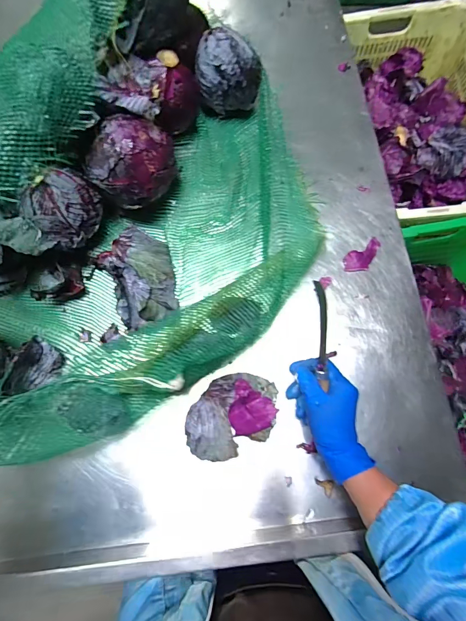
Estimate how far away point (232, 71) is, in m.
0.51
